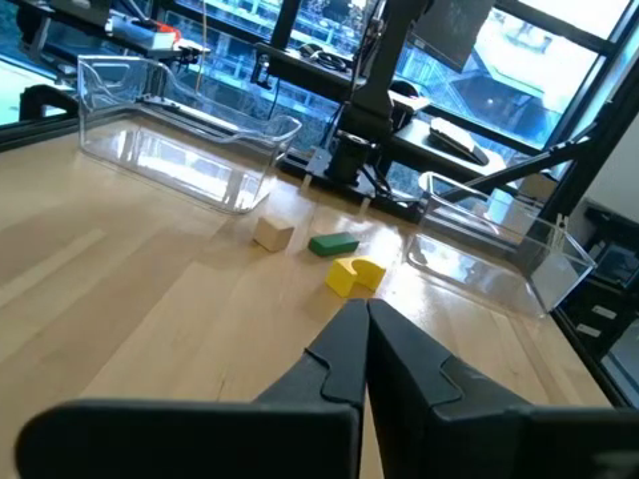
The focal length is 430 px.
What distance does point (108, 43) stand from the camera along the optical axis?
1994 millimetres

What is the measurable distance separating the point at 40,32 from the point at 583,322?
324.3 cm

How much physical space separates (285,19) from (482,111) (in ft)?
9.135

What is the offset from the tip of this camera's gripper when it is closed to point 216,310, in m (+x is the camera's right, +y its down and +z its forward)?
(-0.101, 0.042, 0.264)

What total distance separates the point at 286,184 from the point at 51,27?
288.5cm

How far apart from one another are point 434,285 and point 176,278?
1.122 feet

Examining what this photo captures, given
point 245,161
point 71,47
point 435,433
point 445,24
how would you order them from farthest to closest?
point 71,47 > point 445,24 > point 245,161 > point 435,433

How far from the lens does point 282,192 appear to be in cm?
67.9

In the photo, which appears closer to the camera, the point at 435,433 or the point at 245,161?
the point at 435,433

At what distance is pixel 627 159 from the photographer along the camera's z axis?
9.916ft

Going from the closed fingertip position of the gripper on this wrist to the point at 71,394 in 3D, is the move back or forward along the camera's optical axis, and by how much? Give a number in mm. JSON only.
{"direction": "forward", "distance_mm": 143}

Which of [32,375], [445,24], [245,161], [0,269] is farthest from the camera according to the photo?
[445,24]

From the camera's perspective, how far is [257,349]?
0.352 metres

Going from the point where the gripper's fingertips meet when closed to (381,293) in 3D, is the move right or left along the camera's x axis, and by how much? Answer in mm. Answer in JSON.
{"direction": "right", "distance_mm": 61}

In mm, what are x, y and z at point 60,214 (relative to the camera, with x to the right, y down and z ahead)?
(-246, -23, 409)

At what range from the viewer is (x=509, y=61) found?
3408 mm

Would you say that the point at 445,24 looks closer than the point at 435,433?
No

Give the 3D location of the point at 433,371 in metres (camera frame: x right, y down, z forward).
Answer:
(0.018, 0.020, 0.066)

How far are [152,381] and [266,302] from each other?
0.144 meters

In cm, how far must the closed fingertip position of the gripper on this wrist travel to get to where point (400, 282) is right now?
44.7

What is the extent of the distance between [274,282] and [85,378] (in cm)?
20.8

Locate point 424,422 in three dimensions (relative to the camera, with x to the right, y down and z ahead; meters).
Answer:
(0.014, 0.025, 0.058)

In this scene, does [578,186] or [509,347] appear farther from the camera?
[578,186]

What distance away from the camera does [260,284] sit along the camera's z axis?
0.432 m

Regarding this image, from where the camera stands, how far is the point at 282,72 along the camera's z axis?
121.1cm

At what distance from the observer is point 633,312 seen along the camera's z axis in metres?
0.784

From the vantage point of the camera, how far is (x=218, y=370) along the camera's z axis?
12.38 inches
